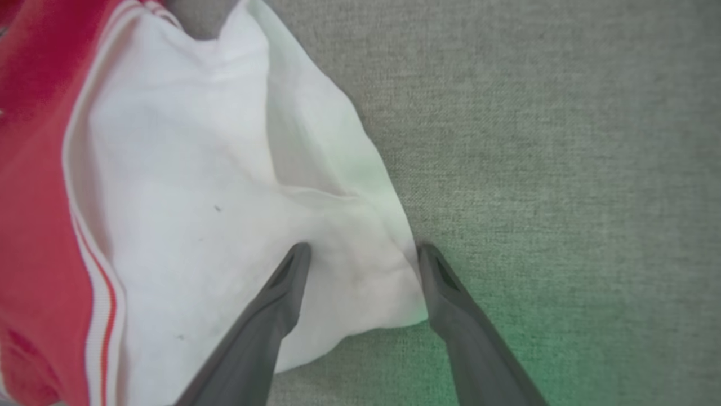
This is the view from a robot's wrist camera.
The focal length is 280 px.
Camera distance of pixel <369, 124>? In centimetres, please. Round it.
10 centimetres
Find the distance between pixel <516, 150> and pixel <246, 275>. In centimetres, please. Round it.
10 centimetres
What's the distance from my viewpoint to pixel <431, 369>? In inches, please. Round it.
4 inches
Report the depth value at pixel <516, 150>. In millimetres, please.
93 millimetres
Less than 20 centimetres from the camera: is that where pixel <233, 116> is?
Yes
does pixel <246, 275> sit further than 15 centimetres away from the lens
No
